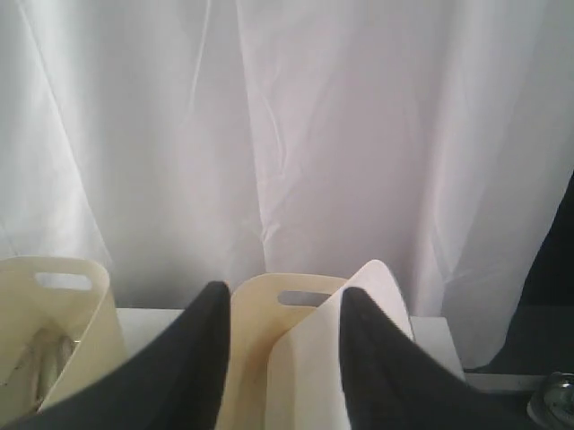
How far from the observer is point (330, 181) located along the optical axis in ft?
1.994

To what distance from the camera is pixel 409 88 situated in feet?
1.741

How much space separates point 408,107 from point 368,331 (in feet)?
1.596

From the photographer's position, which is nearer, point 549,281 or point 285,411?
point 285,411

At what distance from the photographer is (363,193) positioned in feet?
2.025

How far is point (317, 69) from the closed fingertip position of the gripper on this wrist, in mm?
441

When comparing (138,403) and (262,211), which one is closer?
(138,403)

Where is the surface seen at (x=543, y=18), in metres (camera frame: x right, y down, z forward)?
(0.260, -0.182, 0.452)

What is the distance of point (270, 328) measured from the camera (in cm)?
55.9

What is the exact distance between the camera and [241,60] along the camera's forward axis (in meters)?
0.518

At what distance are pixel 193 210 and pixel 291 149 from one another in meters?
0.172

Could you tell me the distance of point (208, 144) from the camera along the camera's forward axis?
1.905ft

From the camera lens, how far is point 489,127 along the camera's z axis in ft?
1.730

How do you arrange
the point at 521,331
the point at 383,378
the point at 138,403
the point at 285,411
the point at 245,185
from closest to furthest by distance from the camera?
the point at 138,403
the point at 383,378
the point at 285,411
the point at 245,185
the point at 521,331

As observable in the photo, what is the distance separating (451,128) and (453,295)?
0.291 metres

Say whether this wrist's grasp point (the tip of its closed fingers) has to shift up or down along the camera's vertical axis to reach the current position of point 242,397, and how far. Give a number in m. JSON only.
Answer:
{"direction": "down", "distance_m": 0.202}

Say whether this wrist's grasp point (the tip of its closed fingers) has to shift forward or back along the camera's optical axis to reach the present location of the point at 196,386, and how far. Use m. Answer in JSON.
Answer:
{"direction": "back", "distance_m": 0.035}

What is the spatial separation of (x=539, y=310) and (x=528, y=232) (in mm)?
983

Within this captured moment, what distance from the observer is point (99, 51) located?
51.3 cm

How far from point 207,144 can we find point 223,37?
0.460 feet

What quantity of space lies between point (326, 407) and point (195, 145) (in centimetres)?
35.1

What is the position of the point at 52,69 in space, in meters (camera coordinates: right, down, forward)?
(-0.278, -0.152, 0.531)

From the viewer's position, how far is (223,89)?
1.765 feet

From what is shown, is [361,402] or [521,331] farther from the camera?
[521,331]

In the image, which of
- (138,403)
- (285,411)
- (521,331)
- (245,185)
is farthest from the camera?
(521,331)

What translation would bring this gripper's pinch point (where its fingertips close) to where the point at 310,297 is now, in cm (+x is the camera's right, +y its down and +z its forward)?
(3.1, 9.9, 46.2)

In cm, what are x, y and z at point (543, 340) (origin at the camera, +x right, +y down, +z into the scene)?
(77.4, 43.3, 134.1)
